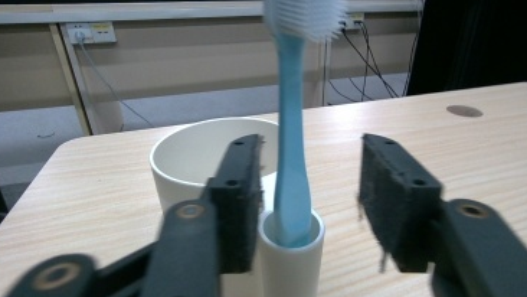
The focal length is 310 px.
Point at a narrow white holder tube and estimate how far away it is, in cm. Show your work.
Pixel: (290, 263)
Edges: (261, 260), (320, 260)
Apparent size = 320 - 261 = 59 px
Real size: about 2.0 cm
Depth = focal length * real size / apparent size = 310 * 2.0 / 59 = 10.5 cm
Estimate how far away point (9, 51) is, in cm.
128.7
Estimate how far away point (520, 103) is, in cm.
49.6
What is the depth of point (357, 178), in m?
0.308
